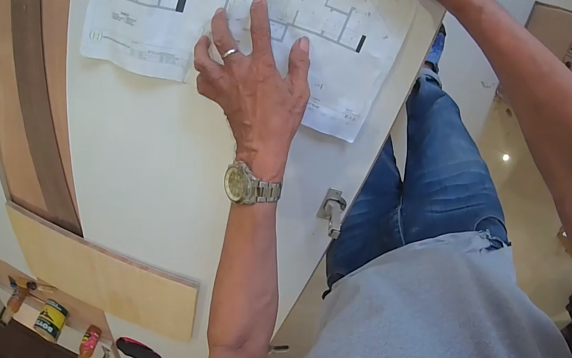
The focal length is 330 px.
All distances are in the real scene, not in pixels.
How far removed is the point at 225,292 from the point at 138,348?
88.1cm

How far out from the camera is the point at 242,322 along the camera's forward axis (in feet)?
1.173

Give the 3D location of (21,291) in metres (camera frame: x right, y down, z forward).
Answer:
(-1.008, 0.423, 0.879)

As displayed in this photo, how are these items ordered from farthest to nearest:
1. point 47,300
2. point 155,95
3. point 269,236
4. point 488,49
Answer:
point 47,300 > point 155,95 > point 269,236 > point 488,49

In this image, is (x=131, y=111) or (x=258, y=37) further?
(x=131, y=111)

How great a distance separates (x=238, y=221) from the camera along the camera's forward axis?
1.179 ft

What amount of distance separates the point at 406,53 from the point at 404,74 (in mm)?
27

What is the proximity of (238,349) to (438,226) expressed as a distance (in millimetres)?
370

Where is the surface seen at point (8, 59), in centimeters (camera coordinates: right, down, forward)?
(-54.2, -23.0, 42.9)

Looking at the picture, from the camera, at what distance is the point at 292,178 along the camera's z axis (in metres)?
0.494

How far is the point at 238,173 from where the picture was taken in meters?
0.348

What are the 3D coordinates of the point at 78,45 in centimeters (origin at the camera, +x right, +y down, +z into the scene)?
(-31.1, -19.7, 38.5)

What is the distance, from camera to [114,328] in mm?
894

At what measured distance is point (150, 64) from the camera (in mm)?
391

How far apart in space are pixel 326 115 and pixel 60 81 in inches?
17.57

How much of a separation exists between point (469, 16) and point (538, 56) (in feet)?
0.285

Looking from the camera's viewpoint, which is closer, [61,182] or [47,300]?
[61,182]

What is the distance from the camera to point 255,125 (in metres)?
0.341

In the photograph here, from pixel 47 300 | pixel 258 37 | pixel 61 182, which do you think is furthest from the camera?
pixel 47 300

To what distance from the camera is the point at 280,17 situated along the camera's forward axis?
0.358m

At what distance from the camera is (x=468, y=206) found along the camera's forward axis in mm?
510

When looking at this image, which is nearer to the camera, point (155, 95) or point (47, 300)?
point (155, 95)

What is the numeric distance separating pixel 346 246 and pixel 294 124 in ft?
1.028
